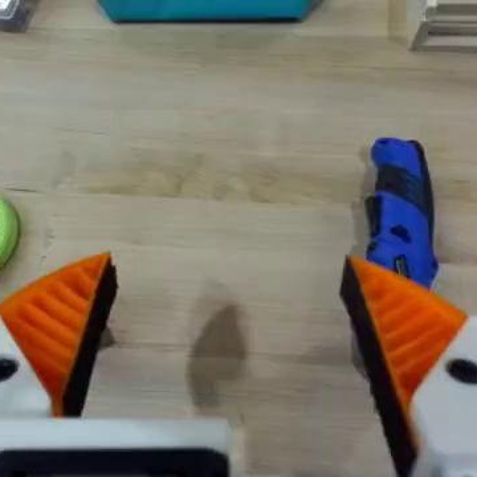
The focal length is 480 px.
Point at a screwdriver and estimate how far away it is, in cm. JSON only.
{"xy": [402, 211], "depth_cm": 39.3}
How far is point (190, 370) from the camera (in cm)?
40.1
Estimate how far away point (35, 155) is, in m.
0.47
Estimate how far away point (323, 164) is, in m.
0.45
